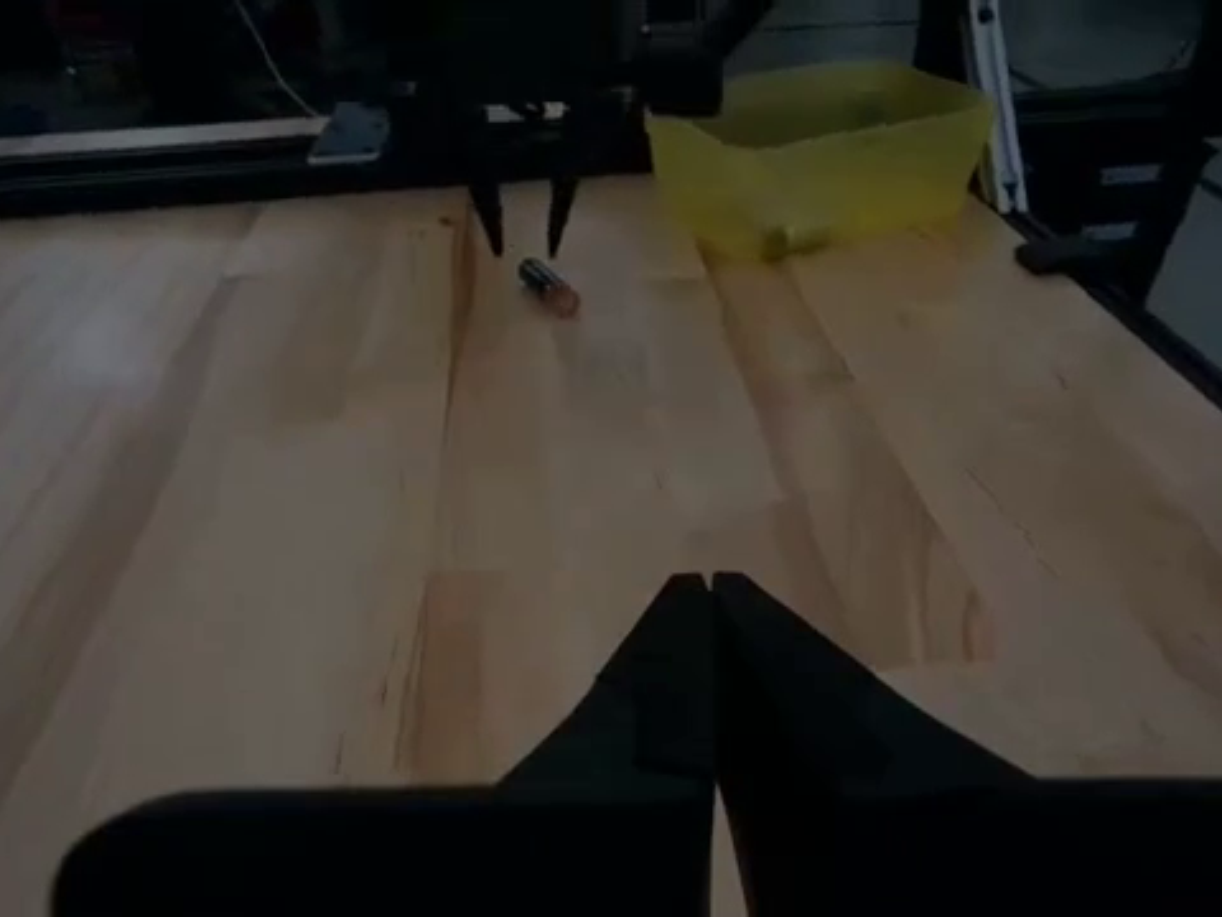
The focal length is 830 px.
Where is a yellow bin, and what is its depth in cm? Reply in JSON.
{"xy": [831, 156], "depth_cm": 43.8}
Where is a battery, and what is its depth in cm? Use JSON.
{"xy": [548, 289], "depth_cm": 42.8}
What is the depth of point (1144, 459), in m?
0.327
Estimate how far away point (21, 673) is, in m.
0.258
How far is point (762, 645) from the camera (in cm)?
8.1
